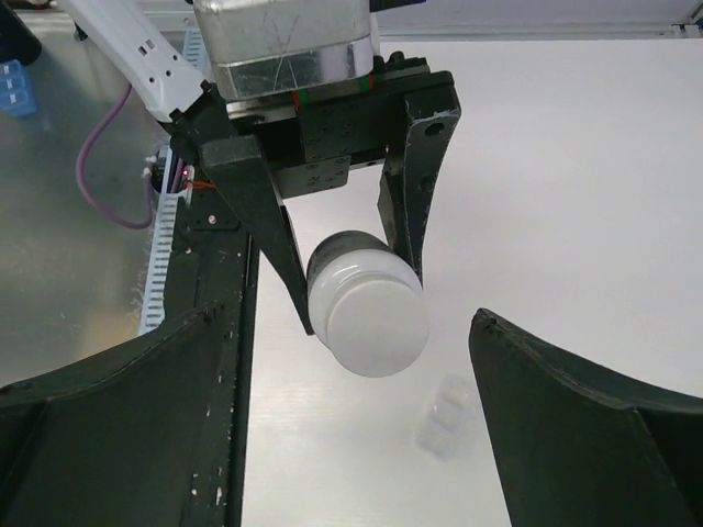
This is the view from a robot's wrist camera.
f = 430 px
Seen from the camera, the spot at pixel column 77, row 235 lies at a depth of 0.581 metres.
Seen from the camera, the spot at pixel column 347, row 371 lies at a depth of 0.519 metres.
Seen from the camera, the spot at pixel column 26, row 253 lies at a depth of 0.574 metres.
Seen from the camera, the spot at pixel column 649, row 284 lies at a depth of 0.543 metres.
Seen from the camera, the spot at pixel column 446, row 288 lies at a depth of 0.548 metres.
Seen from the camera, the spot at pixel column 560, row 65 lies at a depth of 0.655 metres.
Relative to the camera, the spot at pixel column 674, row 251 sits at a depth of 0.557 metres.
